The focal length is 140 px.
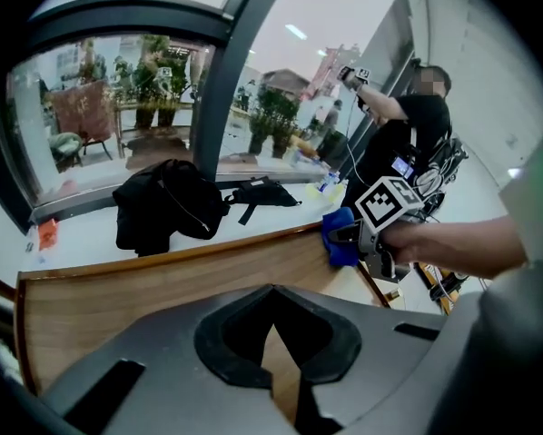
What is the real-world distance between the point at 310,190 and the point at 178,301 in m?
1.102

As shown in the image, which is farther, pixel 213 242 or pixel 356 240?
pixel 213 242

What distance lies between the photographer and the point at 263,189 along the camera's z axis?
0.729 m

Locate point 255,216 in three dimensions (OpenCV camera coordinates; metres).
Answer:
(-0.078, -0.005, 0.671)

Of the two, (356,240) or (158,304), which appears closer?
(158,304)

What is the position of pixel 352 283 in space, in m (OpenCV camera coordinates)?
(0.174, 0.141, 0.251)

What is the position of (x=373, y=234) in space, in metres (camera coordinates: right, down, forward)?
(0.153, 0.026, 0.178)

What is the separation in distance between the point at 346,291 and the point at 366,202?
0.580 feet

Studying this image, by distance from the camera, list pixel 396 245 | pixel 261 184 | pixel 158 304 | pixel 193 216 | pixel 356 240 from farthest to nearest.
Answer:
pixel 261 184, pixel 193 216, pixel 356 240, pixel 396 245, pixel 158 304

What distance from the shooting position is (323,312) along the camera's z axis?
0.062 m

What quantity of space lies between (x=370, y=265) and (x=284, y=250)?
15.6cm

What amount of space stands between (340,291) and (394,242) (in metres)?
0.133

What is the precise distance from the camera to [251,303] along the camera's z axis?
3.03 inches

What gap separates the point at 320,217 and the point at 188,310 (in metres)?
0.918

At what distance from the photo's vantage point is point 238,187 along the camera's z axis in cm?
74.7

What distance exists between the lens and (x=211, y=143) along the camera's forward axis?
457mm

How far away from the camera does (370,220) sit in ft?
0.605

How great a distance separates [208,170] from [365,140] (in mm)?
1716

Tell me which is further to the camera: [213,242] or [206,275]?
[213,242]

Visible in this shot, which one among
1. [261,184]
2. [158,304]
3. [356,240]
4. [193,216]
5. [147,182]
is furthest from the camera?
[261,184]

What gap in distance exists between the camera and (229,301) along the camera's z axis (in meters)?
0.075

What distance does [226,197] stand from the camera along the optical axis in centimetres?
64.8

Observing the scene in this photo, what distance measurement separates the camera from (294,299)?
0.080 m
